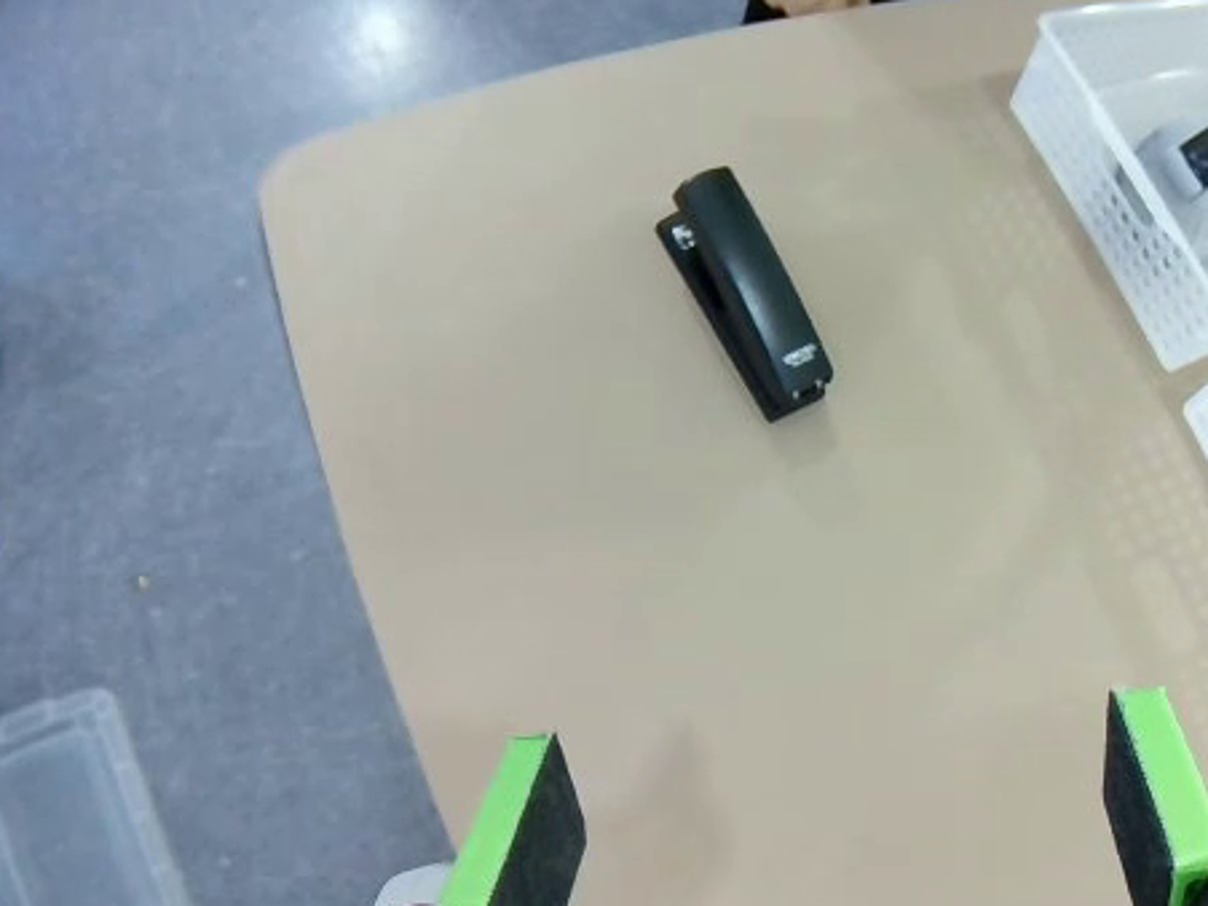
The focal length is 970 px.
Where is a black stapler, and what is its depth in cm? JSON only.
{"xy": [713, 234], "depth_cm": 43.6}
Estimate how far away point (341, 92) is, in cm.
152.4
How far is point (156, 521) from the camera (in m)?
1.261
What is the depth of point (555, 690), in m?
0.414
